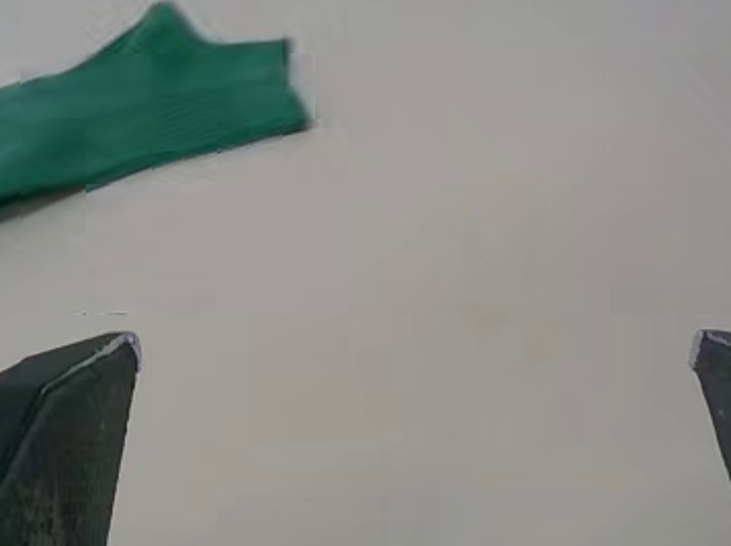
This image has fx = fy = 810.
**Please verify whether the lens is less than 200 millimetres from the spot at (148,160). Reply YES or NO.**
NO

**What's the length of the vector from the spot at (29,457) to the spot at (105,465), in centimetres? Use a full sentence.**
As the crow flies, the spot at (29,457) to the spot at (105,465) is 2 centimetres.

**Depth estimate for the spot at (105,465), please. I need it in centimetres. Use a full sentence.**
From the lens, the spot at (105,465) is about 9 centimetres away.

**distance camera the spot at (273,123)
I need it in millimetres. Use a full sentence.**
The distance from the camera to the spot at (273,123) is 292 millimetres.

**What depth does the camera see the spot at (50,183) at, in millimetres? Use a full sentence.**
In this image, the depth of the spot at (50,183) is roughly 255 millimetres.

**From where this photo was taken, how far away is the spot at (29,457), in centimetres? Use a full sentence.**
The spot at (29,457) has a depth from the camera of 7 centimetres.

